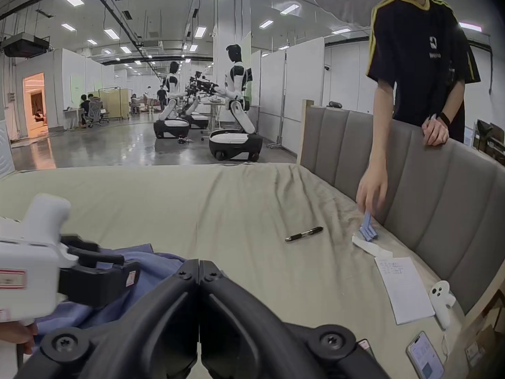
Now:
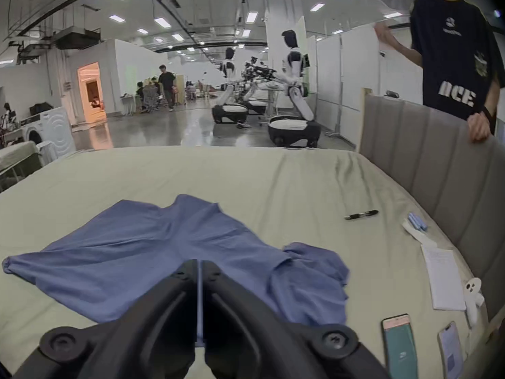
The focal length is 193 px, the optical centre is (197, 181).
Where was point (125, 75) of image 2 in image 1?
[70, 87]
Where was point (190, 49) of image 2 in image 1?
[137, 62]
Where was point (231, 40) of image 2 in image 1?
[178, 54]
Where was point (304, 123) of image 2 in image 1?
[245, 136]
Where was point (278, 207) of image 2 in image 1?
[209, 233]
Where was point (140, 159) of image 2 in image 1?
[69, 181]
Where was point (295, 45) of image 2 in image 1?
[239, 59]
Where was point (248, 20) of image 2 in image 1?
[197, 35]
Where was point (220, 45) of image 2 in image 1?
[166, 59]
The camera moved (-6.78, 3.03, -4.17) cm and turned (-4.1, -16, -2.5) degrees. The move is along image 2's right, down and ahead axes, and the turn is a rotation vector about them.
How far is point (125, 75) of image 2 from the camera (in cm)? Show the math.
Match in image 1: (70, 87)
Lens distortion: too large to triangulate
Depth by eye ≈ 646.0 cm
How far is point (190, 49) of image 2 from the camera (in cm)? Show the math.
Match in image 1: (137, 62)
Lens distortion: too large to triangulate
Depth by eye ≈ 670.6 cm
